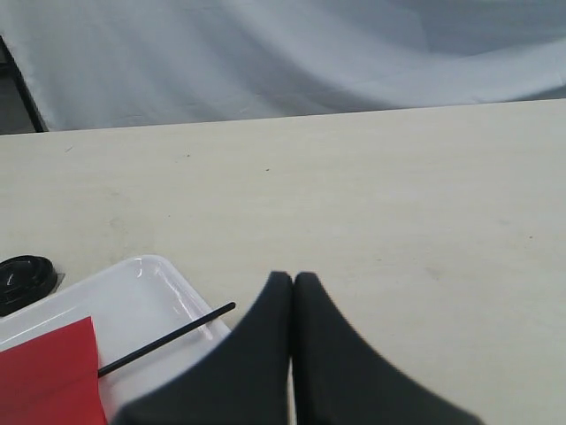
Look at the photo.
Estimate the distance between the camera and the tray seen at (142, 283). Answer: Approximately 39.9cm.
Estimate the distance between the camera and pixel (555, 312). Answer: Approximately 33.9cm.
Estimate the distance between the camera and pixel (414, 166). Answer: Approximately 53.8cm.
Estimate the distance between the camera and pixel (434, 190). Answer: Approximately 48.9cm.
